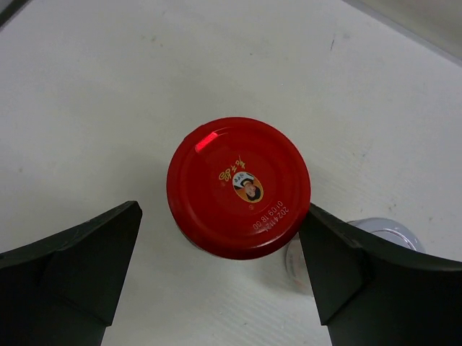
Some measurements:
I want to know the distance between the gripper fingertips and the red-capped jar. [inches] No need to be exact. Return JSON.
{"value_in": 1}
